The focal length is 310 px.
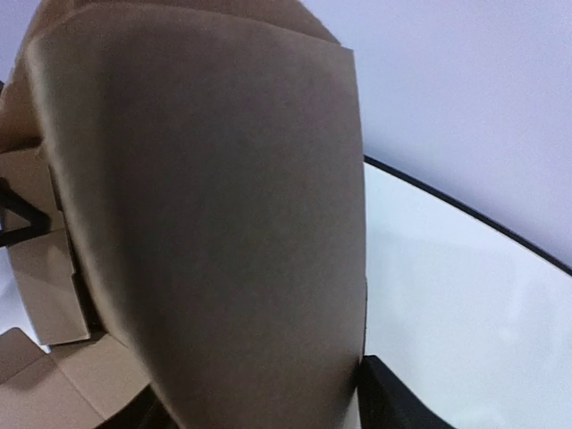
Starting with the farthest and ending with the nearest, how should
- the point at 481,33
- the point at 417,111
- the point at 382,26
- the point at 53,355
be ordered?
the point at 417,111
the point at 382,26
the point at 481,33
the point at 53,355

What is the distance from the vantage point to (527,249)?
0.379m

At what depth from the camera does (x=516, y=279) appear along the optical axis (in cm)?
34.8

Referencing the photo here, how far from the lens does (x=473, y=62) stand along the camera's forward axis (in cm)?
29.8

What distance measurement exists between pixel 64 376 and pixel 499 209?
1.932 feet

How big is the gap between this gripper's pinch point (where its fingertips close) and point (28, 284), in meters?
0.247

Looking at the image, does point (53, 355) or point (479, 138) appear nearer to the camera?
point (53, 355)

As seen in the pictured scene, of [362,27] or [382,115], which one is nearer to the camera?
[362,27]

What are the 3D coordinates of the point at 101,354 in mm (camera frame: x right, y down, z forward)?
(-149, 117, 210)

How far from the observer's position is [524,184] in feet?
1.144

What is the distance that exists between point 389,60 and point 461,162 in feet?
0.614

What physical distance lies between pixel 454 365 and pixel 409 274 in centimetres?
13.3

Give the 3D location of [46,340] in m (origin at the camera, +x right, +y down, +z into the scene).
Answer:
(-0.211, 0.114, 0.208)

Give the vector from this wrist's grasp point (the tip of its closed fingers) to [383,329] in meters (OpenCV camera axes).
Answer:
(0.124, 0.082, 0.234)

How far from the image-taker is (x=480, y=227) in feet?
1.334

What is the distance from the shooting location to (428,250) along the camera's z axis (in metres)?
0.389

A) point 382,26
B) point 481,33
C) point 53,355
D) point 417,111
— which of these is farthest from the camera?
point 417,111

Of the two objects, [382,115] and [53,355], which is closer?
[53,355]

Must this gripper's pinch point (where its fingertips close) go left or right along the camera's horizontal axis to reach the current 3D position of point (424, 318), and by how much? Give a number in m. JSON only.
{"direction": "right", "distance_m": 0.178}

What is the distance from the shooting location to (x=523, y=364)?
27.4cm

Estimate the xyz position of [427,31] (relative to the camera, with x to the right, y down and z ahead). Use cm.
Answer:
(19.1, -23.4, 31.1)

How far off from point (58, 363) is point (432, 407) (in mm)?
376

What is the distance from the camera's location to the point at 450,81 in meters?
0.338

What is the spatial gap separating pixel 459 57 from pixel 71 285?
496 mm

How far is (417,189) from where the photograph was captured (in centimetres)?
45.7

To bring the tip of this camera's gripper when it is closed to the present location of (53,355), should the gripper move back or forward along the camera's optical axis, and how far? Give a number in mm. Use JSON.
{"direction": "forward", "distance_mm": 109}

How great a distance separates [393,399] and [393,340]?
0.956 ft
